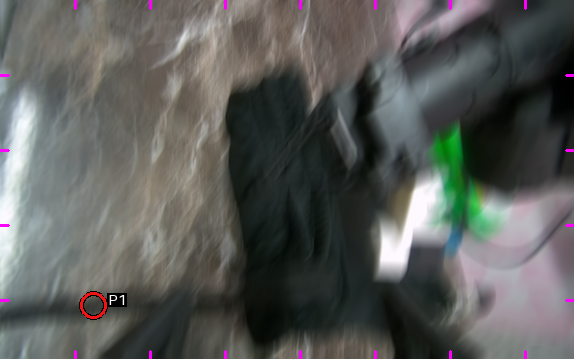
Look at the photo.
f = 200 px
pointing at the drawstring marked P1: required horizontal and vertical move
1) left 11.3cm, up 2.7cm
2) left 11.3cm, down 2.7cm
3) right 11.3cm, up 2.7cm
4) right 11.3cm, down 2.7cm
2)

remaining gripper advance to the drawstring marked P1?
1.1cm.

